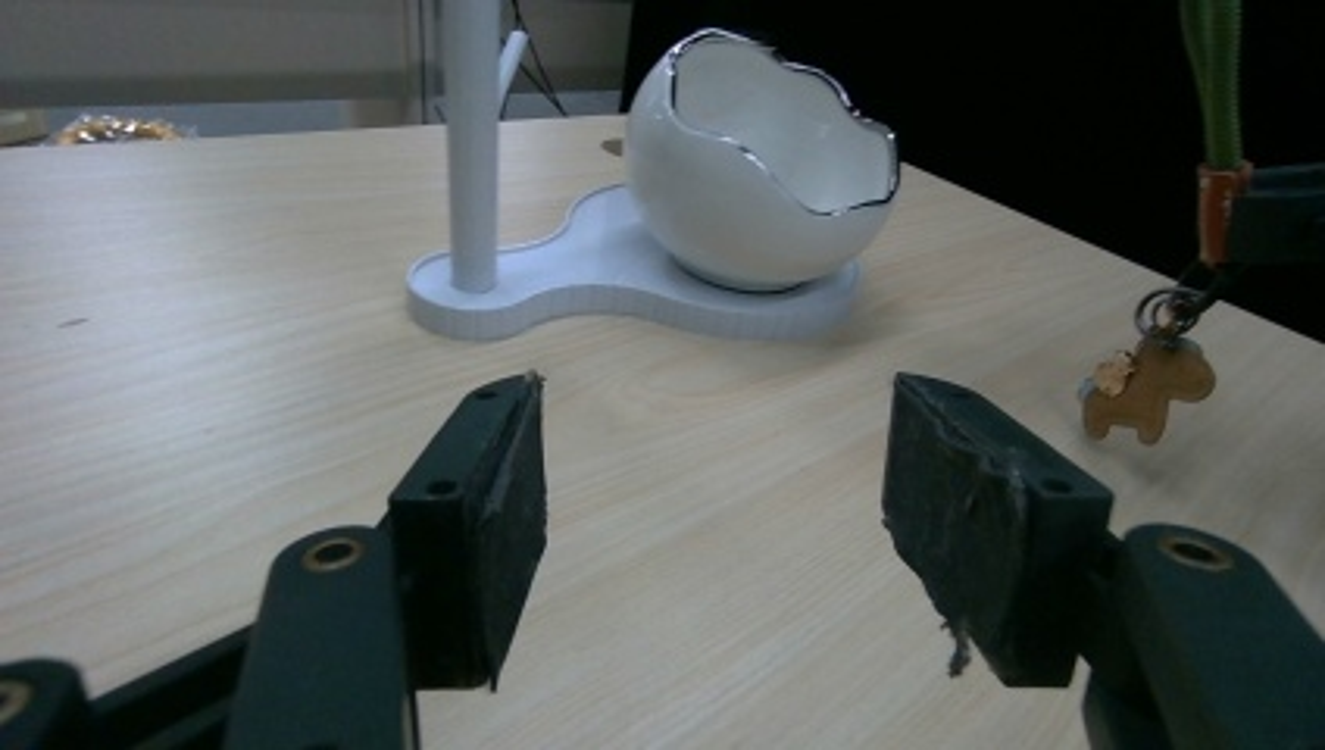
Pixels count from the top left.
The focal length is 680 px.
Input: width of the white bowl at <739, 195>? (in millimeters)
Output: 124
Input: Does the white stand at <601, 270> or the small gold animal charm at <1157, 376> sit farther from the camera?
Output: white stand
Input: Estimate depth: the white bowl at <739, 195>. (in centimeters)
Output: 28.4
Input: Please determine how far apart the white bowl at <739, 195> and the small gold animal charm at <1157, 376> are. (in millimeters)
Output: 184
